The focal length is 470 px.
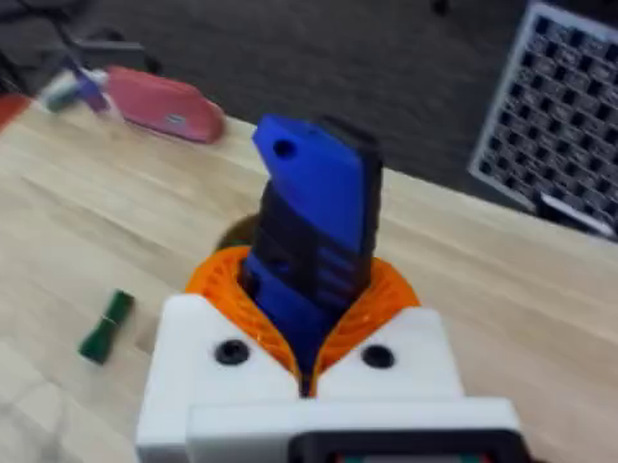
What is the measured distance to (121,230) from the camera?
71.1cm

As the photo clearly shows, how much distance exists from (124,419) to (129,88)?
51.7 cm

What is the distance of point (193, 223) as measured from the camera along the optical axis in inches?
27.75

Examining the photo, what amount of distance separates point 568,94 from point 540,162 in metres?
0.267

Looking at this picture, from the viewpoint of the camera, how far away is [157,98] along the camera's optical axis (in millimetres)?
757

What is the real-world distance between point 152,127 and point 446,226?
0.524 metres

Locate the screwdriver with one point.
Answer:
(314, 232)

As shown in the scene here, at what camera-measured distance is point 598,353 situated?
0.544 m

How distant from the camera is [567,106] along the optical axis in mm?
1449

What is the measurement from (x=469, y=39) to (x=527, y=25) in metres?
0.791

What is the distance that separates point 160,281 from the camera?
0.658 metres

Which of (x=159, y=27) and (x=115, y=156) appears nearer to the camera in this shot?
(x=115, y=156)

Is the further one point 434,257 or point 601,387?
point 434,257

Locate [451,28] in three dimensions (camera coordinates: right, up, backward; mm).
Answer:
(658, 942, -2190)

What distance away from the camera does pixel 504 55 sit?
6.769ft

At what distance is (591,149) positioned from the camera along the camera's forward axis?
1483mm

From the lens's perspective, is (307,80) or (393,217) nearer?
(393,217)

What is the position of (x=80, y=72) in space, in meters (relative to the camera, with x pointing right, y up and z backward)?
(-0.410, 0.286, -0.827)
